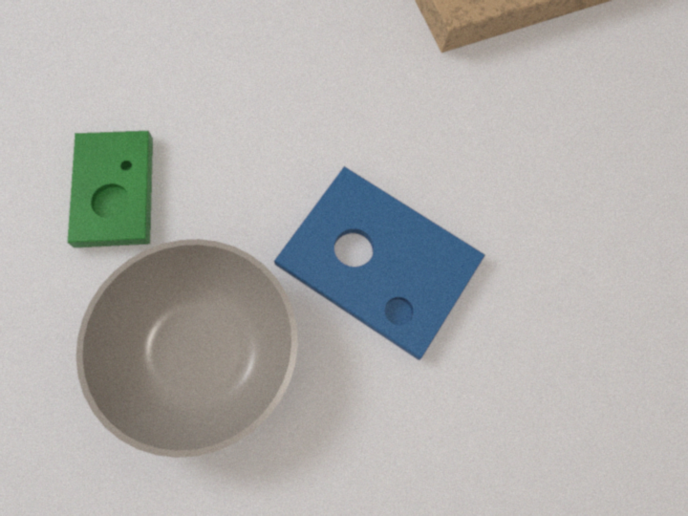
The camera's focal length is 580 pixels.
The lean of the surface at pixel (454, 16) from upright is 90 deg.
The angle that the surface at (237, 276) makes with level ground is 52 deg.
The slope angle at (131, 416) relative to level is 56 deg.
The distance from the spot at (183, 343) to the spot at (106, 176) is 4in.
